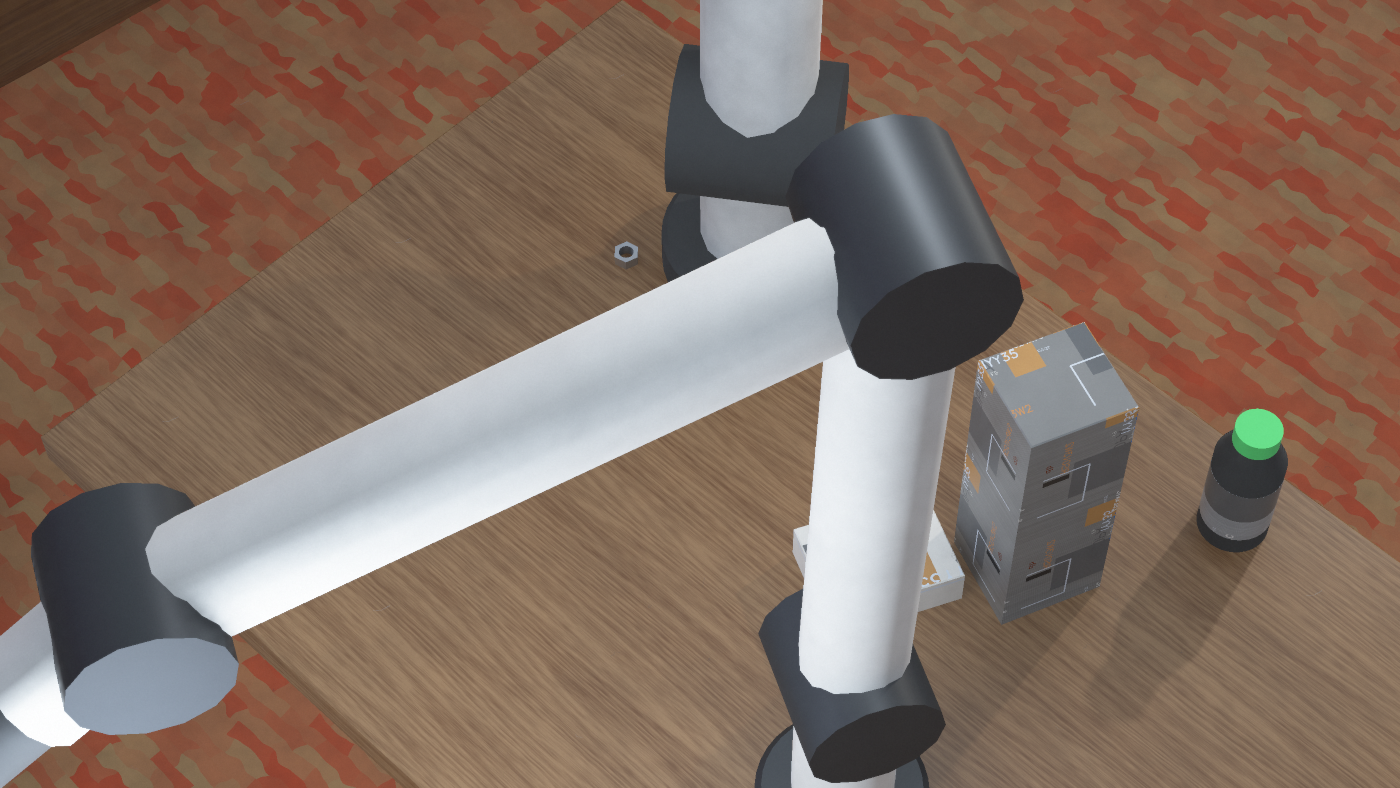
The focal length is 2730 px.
Input: Figure out whether the box at pixel x=1043, y=471 or the surface at x=954, y=292 is nearer the camera.
Output: The surface at x=954, y=292
Input: Guess how far the nut at pixel x=626, y=250 is from the lens. Use feet.
Output: About 6.3 ft
Input: Which has more distance from the camera: the surface at x=303, y=401 or the surface at x=1040, y=453?
Output: The surface at x=303, y=401
Input: What margin of depth does the surface at x=1212, y=421 have over the surface at x=954, y=424 in feet?
Output: About 2.9 ft
Input: What distance separates the bottle at pixel x=1243, y=483 from the camera in feet?
Output: About 5.6 ft
Input: Find the distance between the surface at x=797, y=432 and the camera. Use feet.
Output: About 6.0 ft
Input: What is the direct line distance between the nut at pixel x=626, y=250 and the box at pixel x=1043, y=471 in feet?
Output: About 1.4 ft
